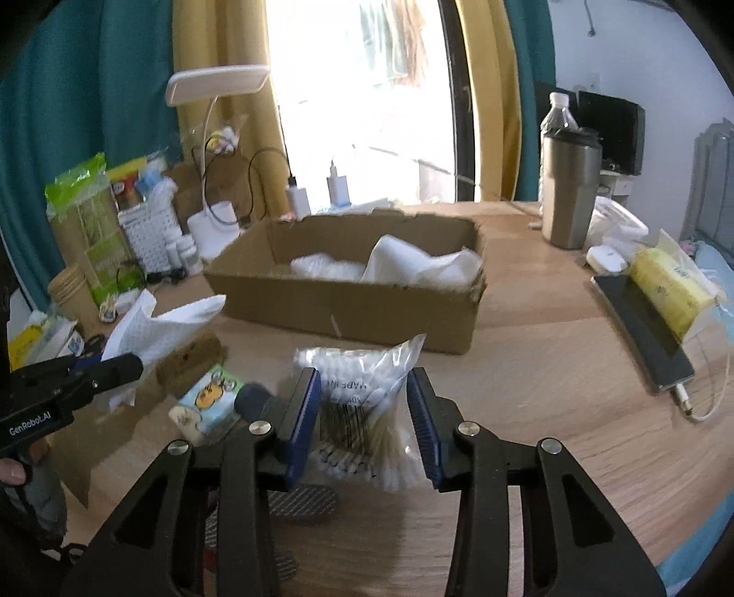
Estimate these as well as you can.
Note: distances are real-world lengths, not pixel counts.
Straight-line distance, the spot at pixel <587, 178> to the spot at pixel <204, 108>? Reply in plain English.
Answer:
They're about 706 mm apart.
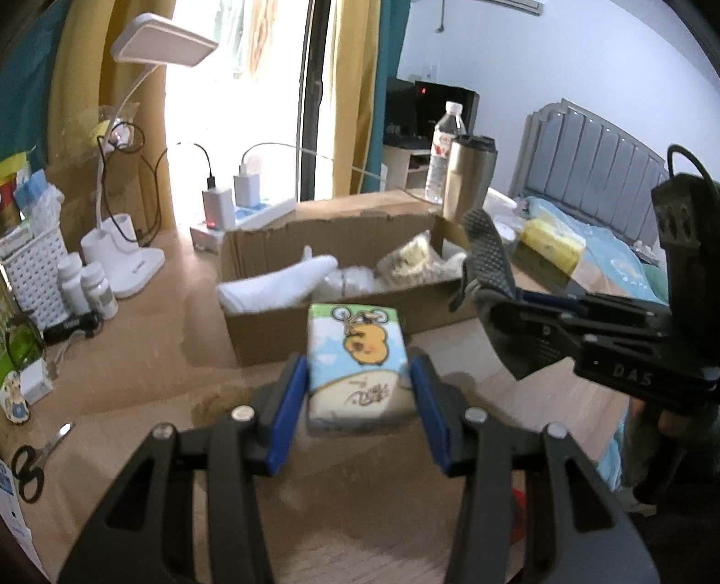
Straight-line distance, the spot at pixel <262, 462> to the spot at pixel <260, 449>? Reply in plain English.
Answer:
They're about 4 mm apart.
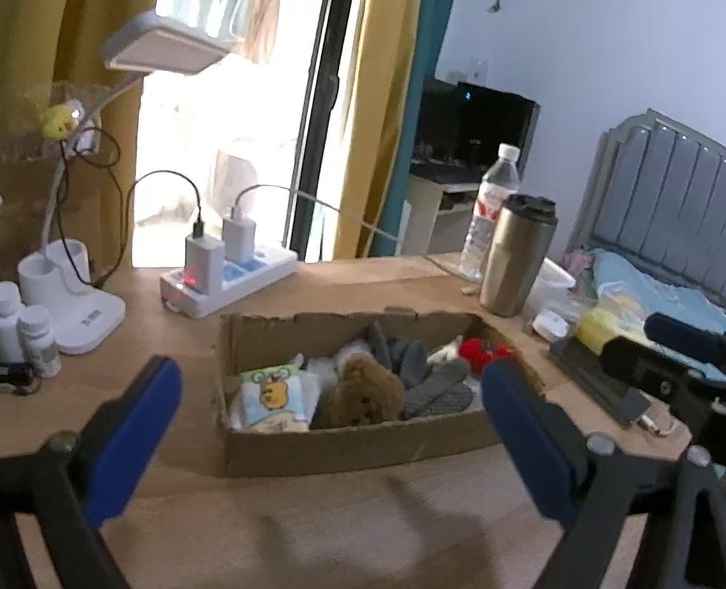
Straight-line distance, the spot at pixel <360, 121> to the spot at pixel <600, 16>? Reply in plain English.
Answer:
They're about 1813 mm apart.
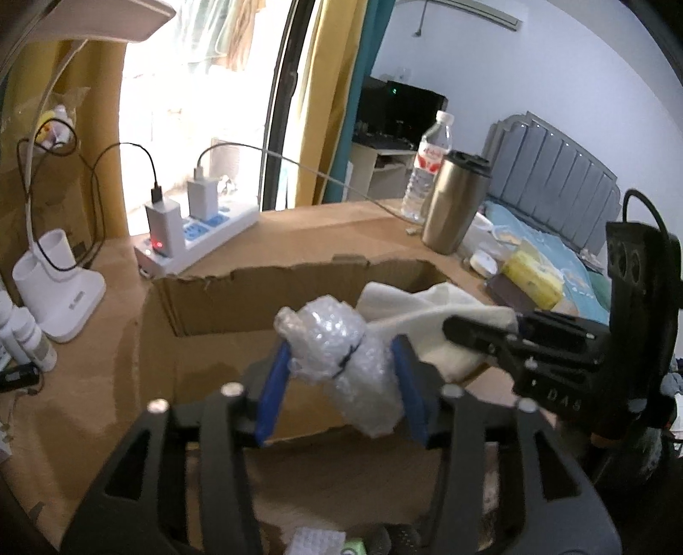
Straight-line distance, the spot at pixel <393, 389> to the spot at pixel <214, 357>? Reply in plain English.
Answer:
They're about 157 mm apart.
